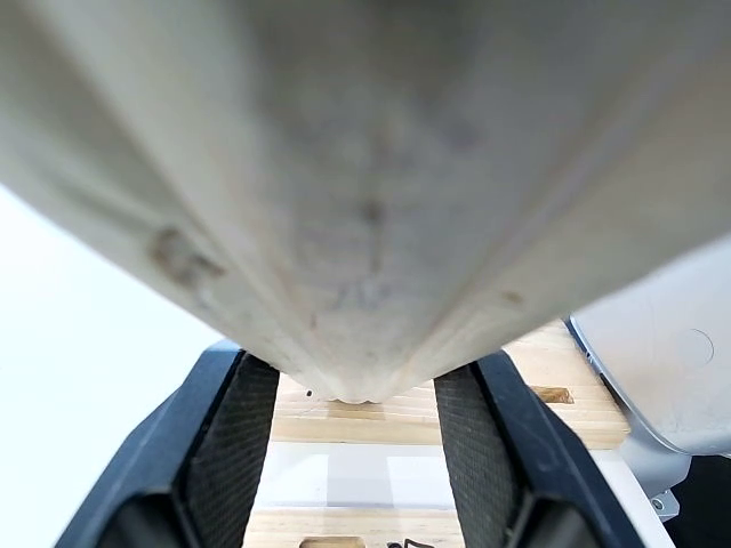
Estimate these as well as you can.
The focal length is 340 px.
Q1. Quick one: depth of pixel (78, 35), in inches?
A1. 1.4

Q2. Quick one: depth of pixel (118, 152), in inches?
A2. 1.6

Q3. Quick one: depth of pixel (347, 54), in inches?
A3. 1.4

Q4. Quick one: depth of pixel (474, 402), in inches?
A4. 2.8

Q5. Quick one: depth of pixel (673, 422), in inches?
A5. 7.7

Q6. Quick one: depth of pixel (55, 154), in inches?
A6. 1.7

